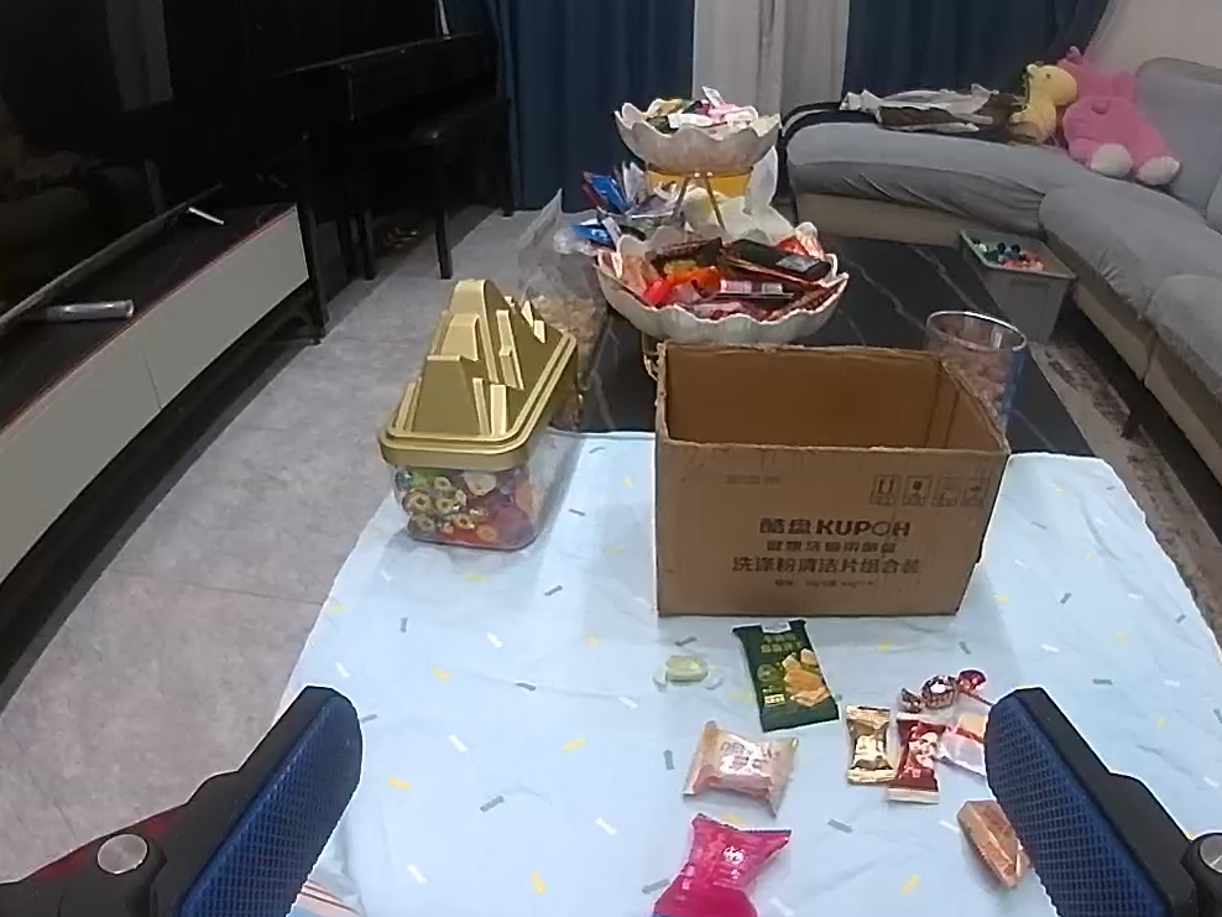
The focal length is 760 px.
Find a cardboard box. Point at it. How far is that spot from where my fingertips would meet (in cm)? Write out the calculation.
Where the fingertips would meet: at (671, 675), depth ≈ 13.1 cm
Cardboard box: at (815, 477), depth ≈ 47.3 cm
Forward = object depth - fingertip depth = 47.3 - 13.1 = 34.2 cm
Right of the fingertips ≈ 9.0 cm
Down from the fingertips ≈ -3.5 cm
Distance = √(forward² + right² + down²) = √(34.2² + 9.0² + (-3.5)²) = 35.5 cm
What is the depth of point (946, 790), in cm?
42.8
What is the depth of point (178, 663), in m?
0.99
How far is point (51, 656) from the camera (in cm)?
95.5
